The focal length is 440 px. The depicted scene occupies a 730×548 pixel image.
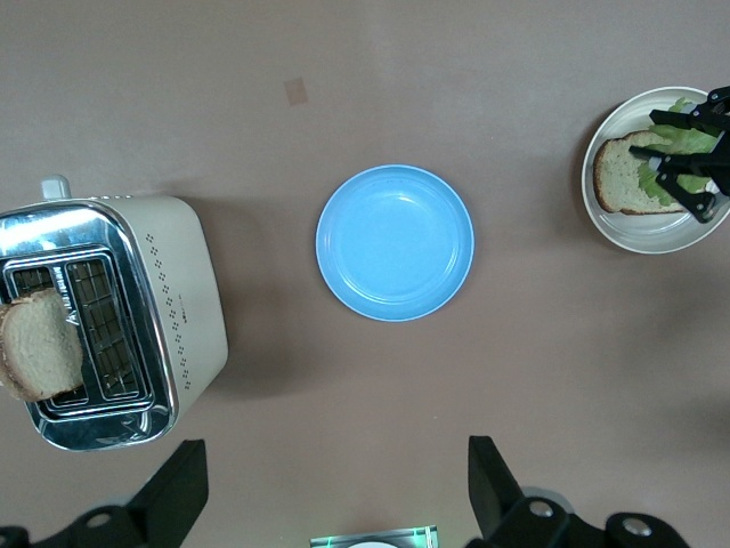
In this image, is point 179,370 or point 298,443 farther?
point 298,443

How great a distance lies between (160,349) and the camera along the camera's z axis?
0.428 m

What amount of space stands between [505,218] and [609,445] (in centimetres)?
37.1

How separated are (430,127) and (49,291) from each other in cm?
45.2

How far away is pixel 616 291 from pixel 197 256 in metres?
0.545

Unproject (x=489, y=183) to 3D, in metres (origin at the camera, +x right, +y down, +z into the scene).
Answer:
(0.155, -0.122, 0.564)

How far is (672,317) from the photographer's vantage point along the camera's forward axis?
59.7 cm

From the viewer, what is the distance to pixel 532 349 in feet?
2.000

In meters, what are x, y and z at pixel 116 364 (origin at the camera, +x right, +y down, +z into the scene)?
(-0.253, 0.086, 0.441)

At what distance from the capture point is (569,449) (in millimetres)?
641

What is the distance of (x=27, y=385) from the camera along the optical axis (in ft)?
1.307

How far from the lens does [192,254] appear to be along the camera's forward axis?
0.520 metres

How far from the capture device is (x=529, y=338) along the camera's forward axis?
607mm

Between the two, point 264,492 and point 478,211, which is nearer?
point 478,211

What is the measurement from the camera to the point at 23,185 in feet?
1.877

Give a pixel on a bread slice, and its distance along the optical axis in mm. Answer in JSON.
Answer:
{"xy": [621, 177], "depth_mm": 541}

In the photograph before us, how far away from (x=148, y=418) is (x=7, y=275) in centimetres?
18.8

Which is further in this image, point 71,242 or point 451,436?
point 451,436
